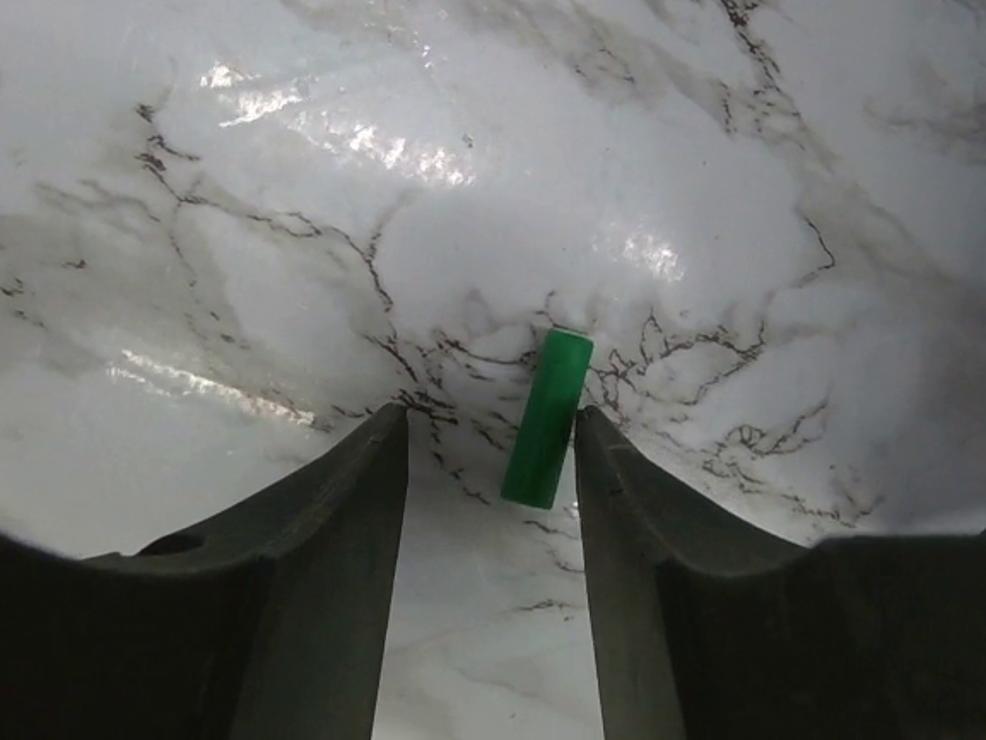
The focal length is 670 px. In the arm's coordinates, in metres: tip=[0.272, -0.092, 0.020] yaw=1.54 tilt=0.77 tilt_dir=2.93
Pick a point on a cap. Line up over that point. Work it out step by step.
Cap: pixel (547, 416)
Going straight down, the gripper lands at: (488, 415)
Error right in the image ≈ 0.013 m
Error up in the image ≈ 0.001 m
Image right, in the arm's axes = (cos(yaw), sin(yaw)) = (cos(1.54), sin(1.54)) = (0.031, 1.000)
Image up, in the arm's axes = (-sin(yaw), cos(yaw)) = (-1.000, 0.031)
Move = error right · image right + error up · image up = 0.013 · (0.031, 1.000) + 0.001 · (-1.000, 0.031) = (-0.001, 0.013) m
Goal = tip + move = (0.272, -0.092) + (-0.001, 0.013) = (0.271, -0.079) m
Length of the move = √((-0.001)² + 0.013²) = 0.013 m
Lined up before the move (within 0.02 m)? 0.013 < 0.02, so yes
